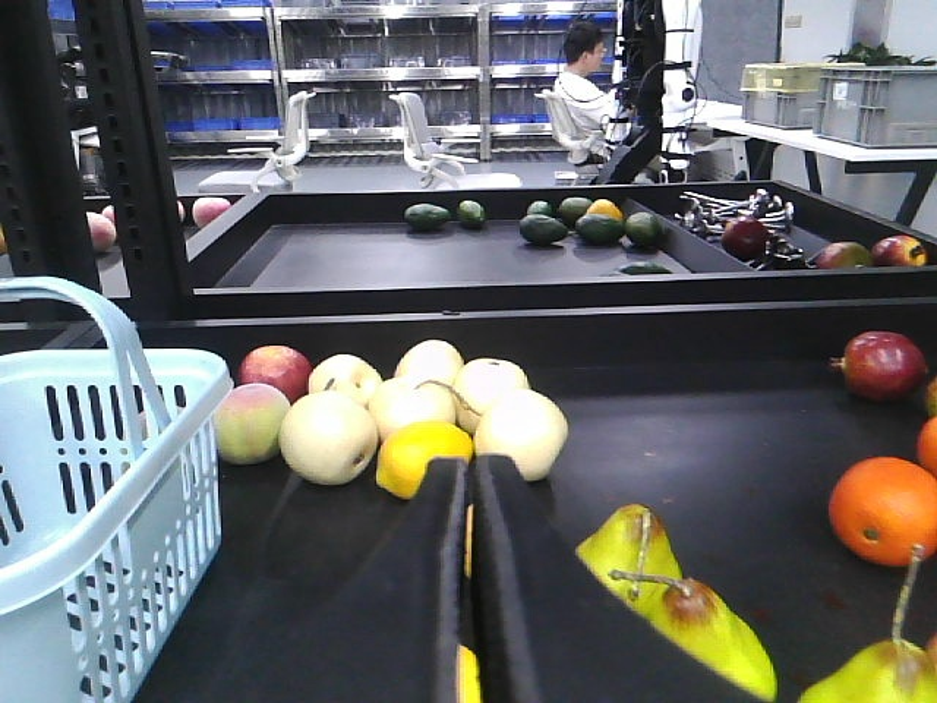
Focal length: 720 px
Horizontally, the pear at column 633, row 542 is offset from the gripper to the right.
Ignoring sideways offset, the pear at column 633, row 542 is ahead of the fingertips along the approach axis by 10.6in.
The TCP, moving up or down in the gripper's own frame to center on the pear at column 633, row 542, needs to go 8.4in down.
